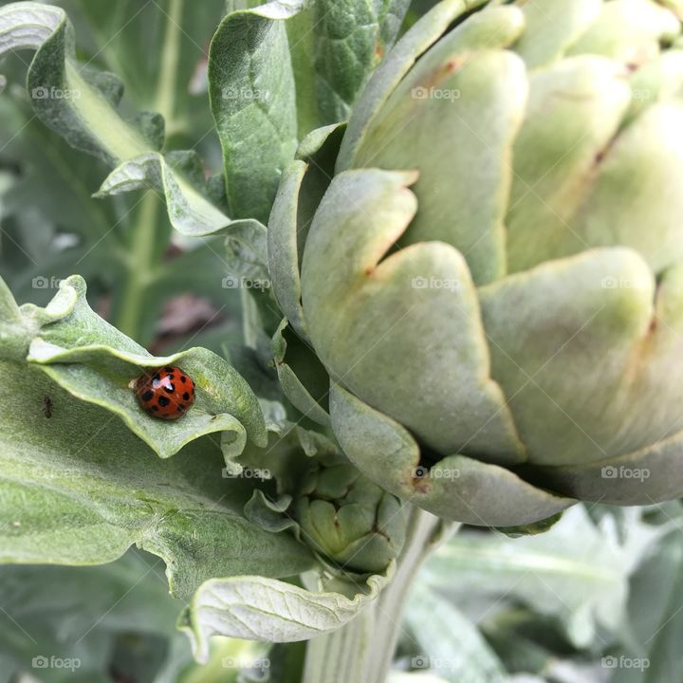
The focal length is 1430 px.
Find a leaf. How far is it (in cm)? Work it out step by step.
Location: (124, 361)
Edge pixels: (24, 308), (265, 441)
Span in pixels = sqrt((265 - 24)^2 + (441 - 308)^2) = 275 px
Actual span ≈ 3.3 cm
Distance = focal length * actual span / span in pixels = 1430 * 3.3 / 275 = 17.2 cm
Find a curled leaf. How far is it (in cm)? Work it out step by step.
Location: (269, 610)
Edge pixels: (180, 621), (376, 597)
Span in pixels = sqrt((376 - 180)^2 + (621 - 597)^2) = 197 px
Actual span ≈ 2.3 cm
Distance = focal length * actual span / span in pixels = 1430 * 2.3 / 197 = 16.7 cm
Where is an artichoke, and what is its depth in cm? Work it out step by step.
Location: (349, 518)
Edge pixels: (304, 475), (392, 559)
Span in pixels = sqrt((392 - 304)^2 + (559 - 475)^2) = 122 px
Actual span ≈ 1.6 cm
Distance = focal length * actual span / span in pixels = 1430 * 1.6 / 122 = 18.8 cm
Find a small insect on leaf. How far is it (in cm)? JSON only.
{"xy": [165, 393], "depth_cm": 16.8}
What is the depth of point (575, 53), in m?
0.157
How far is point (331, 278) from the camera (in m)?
0.163
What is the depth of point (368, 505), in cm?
18.5
